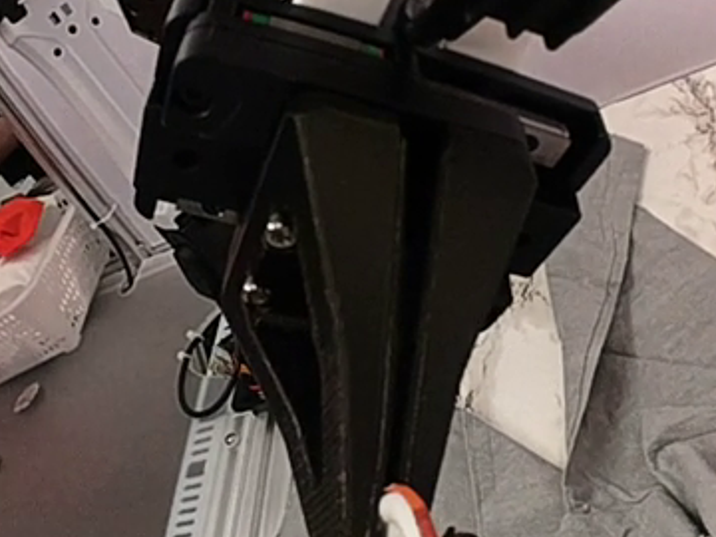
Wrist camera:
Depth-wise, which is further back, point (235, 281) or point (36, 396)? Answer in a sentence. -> Comparing how far point (235, 281) and point (36, 396) are from the camera, the farther is point (36, 396).
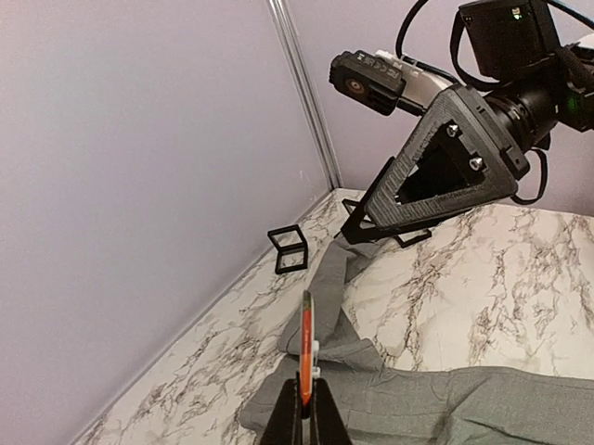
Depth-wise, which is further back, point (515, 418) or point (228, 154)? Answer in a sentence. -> Comparing how far point (515, 418) and point (228, 154) are from the camera, the farther is point (228, 154).
